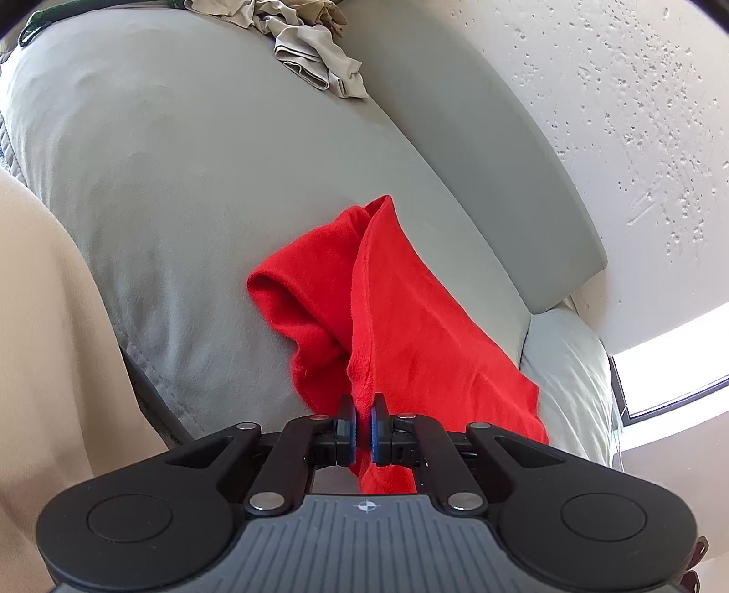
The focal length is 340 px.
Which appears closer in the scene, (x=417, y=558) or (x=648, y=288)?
(x=417, y=558)

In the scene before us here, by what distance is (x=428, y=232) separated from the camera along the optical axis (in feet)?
1.493

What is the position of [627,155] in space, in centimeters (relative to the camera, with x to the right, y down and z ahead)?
(62.5, -39.9, 56.5)

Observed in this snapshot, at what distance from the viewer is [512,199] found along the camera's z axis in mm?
624

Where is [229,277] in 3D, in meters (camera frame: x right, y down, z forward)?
(-0.081, -0.025, 0.186)

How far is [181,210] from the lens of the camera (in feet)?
0.570

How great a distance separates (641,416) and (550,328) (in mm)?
897

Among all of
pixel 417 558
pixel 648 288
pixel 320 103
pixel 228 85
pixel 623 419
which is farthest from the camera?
pixel 623 419

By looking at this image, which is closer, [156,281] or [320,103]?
[156,281]

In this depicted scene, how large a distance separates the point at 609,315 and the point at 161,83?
1.075 metres

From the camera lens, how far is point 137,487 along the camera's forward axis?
0.054 metres

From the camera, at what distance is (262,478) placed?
0.216ft

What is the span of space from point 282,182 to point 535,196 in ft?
1.882

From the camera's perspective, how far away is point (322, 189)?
11.85 inches

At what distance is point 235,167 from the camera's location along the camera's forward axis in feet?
0.714

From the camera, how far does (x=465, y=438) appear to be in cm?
9.4

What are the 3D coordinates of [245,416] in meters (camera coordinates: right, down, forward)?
(-0.070, 0.054, 0.178)

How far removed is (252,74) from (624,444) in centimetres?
157.3

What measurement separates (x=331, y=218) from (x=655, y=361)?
1254 millimetres

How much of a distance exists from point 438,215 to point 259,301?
0.399m

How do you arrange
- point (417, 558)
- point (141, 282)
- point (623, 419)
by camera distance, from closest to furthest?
point (417, 558) < point (141, 282) < point (623, 419)

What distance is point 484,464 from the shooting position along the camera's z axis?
0.079 metres

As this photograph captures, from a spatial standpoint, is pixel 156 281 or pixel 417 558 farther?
pixel 156 281
